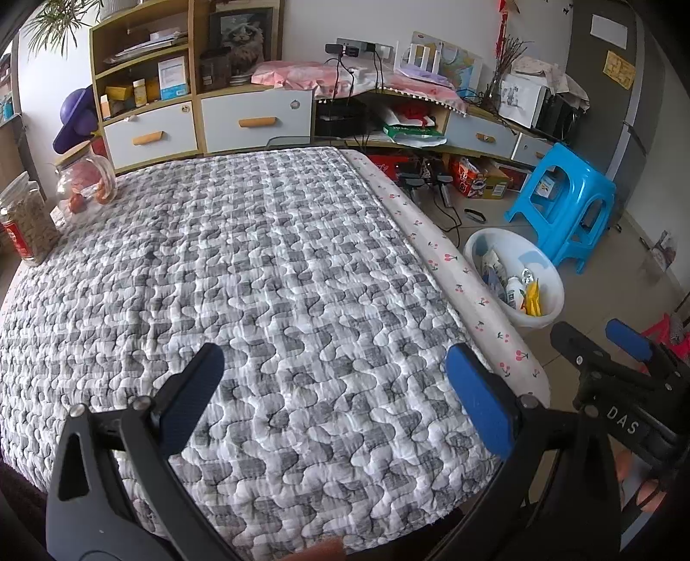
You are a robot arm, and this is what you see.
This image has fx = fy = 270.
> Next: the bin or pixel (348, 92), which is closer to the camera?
bin
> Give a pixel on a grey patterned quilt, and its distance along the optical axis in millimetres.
(259, 268), 278 mm
